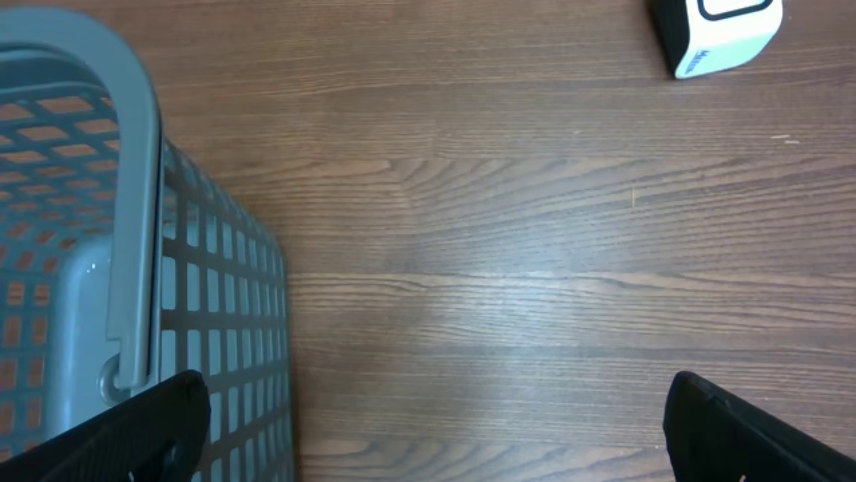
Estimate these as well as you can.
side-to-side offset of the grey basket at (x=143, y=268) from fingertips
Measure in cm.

11.0cm to the left.

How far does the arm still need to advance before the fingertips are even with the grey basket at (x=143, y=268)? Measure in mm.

~74mm.

